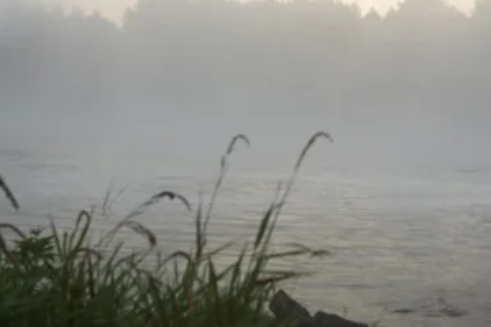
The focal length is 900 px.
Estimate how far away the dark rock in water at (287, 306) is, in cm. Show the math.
Opposite edges: (275, 292), (309, 319)
Actual size ~ 33.4 cm
Apparent size = sqrt((309 - 275)**2 + (319 - 292)**2) = 43 px
Distance from the camera = focal length * actual size / apparent size = 900 * 33.4 / 43 = 699.1 cm
